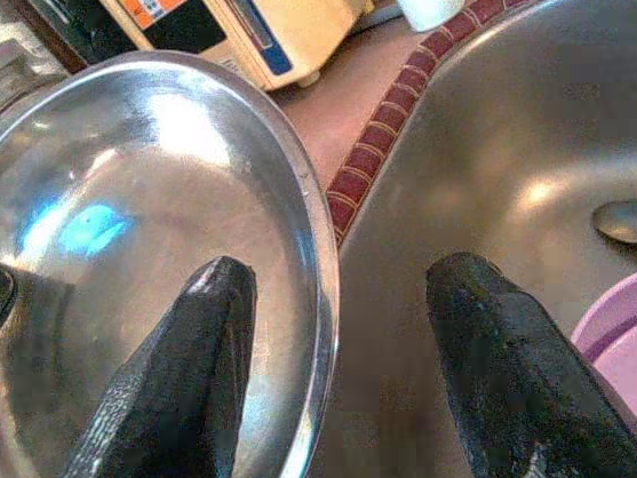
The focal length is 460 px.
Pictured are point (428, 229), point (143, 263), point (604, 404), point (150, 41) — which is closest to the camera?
point (604, 404)

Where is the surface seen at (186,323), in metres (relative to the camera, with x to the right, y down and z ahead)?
(-0.020, 0.013, 0.071)

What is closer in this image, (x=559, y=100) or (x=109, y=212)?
(x=109, y=212)

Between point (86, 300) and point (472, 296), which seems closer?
point (472, 296)

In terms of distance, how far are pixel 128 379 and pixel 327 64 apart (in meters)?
0.34

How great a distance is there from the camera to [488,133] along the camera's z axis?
308 millimetres

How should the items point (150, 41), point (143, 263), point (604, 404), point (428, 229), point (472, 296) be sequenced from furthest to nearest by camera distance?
point (150, 41), point (428, 229), point (143, 263), point (472, 296), point (604, 404)

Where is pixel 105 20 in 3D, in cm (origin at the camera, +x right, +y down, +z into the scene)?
(-16.3, -16.8, 34.7)

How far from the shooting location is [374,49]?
1.093 feet

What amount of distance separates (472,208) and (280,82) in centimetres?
15.7

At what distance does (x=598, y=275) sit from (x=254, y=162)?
25.2cm

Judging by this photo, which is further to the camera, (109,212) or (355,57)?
(355,57)

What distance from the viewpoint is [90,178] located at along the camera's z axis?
0.19 meters

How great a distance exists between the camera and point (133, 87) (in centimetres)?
16.6

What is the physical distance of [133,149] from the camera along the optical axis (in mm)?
184

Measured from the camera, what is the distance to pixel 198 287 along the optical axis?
8.1cm

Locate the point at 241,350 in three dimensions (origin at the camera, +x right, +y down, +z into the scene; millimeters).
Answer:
(-14, 20, 84)

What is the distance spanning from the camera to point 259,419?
12.2 centimetres

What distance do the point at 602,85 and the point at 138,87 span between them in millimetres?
276

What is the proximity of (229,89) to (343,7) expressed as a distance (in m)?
0.22

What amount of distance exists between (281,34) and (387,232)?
147 mm

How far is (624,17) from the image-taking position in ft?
0.86

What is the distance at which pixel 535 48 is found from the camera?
287 mm
